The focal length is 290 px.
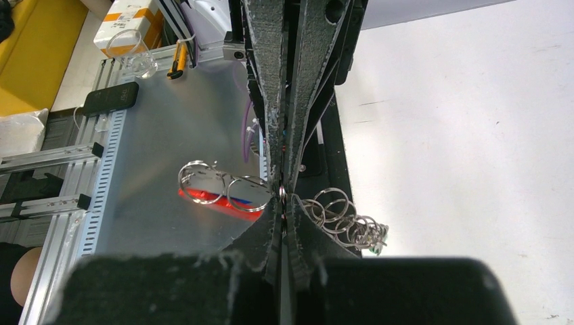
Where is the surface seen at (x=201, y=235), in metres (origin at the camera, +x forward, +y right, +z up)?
(0.532, -0.157, -0.129)

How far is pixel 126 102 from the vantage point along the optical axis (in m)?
0.701

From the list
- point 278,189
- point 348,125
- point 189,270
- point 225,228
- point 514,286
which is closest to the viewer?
point 189,270

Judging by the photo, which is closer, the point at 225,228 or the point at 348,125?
the point at 225,228

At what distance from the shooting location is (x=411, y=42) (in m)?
0.625

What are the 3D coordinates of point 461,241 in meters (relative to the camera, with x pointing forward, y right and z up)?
(0.443, 0.267, -0.117)

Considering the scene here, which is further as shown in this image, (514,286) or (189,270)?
(514,286)

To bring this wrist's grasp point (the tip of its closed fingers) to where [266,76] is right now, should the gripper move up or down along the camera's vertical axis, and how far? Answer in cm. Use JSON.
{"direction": "up", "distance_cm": 5.6}

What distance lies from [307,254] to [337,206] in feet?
1.446

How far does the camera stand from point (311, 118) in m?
0.164

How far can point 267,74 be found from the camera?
5.00 inches

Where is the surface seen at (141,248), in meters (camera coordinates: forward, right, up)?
(0.546, -0.274, -0.158)

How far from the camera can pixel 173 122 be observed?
0.662 metres

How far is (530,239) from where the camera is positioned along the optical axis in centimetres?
42.6

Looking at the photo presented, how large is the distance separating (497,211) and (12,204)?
0.940m

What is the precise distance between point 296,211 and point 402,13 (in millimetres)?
685

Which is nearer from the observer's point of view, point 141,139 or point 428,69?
point 428,69

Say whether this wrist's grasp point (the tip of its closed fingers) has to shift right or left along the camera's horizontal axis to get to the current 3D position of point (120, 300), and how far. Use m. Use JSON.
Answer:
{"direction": "left", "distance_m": 0.016}

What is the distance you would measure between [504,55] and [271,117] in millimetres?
645

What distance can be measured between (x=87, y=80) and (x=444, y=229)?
92.73 inches

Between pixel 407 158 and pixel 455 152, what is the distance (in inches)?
3.14

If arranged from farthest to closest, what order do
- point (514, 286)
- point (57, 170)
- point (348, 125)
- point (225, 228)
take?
point (57, 170)
point (348, 125)
point (225, 228)
point (514, 286)

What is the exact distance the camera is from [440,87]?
0.565 metres

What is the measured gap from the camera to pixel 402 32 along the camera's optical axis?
0.642 m

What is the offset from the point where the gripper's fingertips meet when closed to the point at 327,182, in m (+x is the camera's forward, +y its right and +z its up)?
(0.379, 0.075, -0.014)

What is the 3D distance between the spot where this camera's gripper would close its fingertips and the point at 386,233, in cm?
36.4

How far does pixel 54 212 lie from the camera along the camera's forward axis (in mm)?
611
